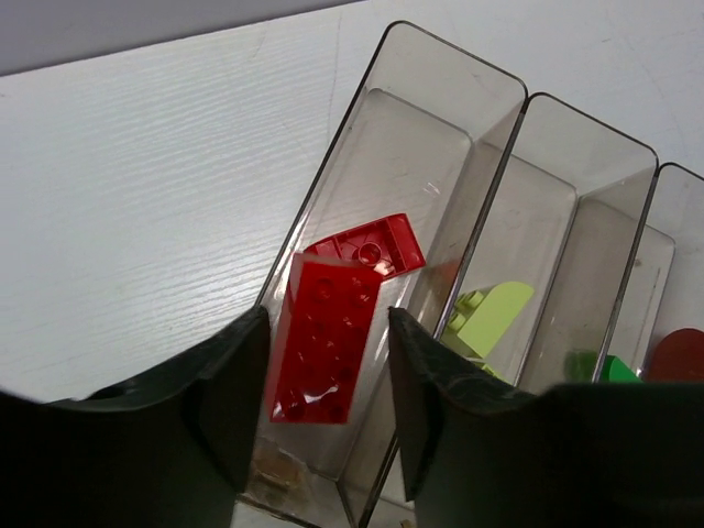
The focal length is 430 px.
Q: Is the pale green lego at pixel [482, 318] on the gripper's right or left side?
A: It's right for the pale green lego at pixel [482, 318].
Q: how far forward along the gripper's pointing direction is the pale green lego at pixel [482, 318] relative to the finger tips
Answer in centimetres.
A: 4.0 cm.
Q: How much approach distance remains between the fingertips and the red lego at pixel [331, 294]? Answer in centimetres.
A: About 1.3 cm, forward only.
